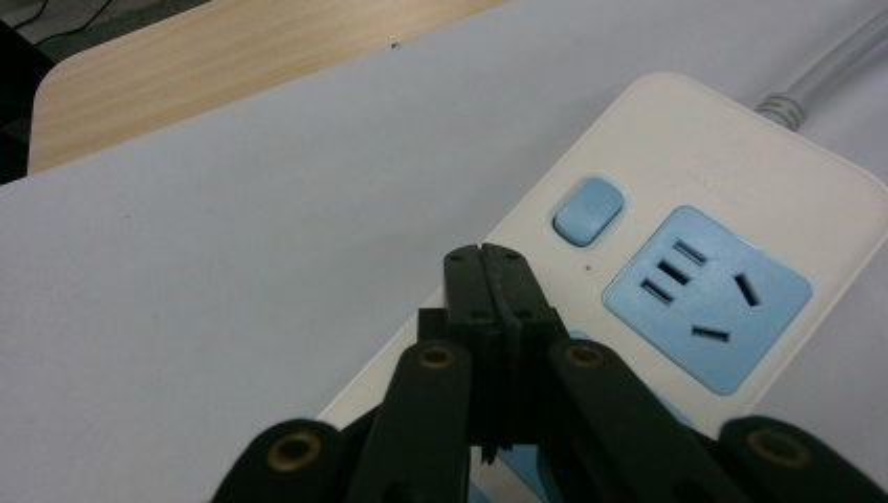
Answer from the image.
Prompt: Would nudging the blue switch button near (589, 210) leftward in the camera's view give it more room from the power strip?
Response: yes

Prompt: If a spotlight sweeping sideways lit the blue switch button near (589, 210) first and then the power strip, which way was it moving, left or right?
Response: right

